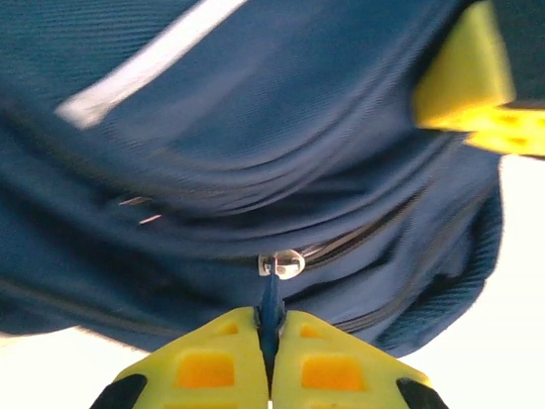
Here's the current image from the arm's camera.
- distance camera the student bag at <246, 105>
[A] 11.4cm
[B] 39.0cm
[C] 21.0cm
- A
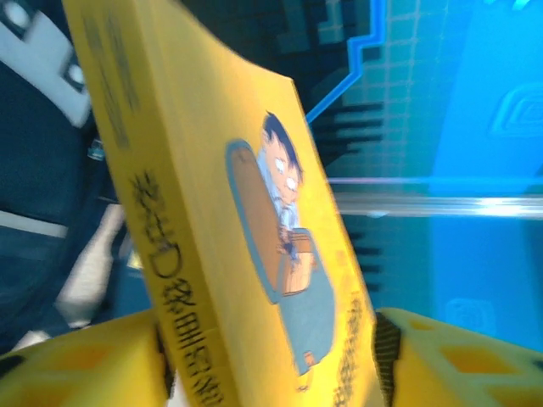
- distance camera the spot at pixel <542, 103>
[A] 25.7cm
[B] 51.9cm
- B
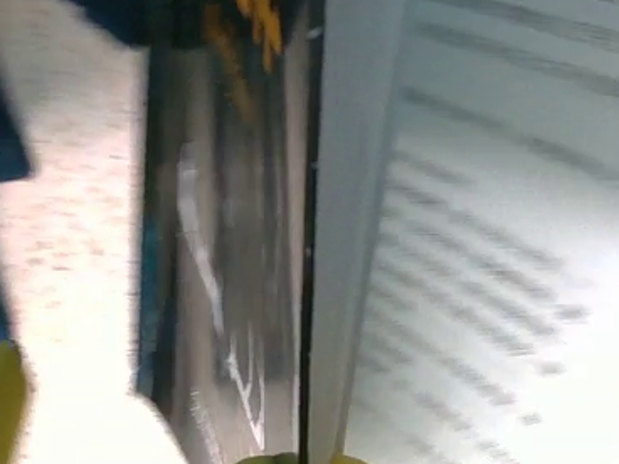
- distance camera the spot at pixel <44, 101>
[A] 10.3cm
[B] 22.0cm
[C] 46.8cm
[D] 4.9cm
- B
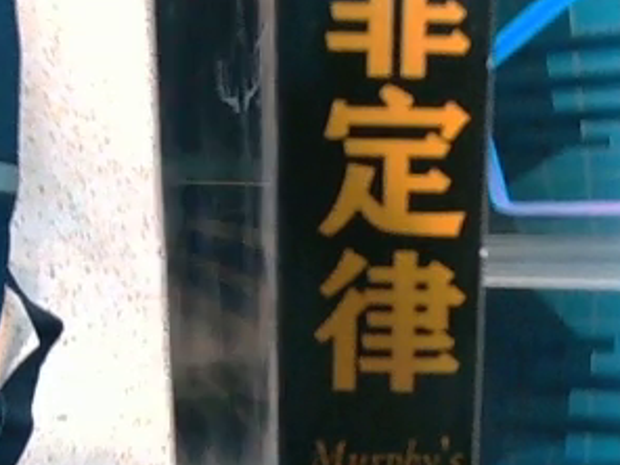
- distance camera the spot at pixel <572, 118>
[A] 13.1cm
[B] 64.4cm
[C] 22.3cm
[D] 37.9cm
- B
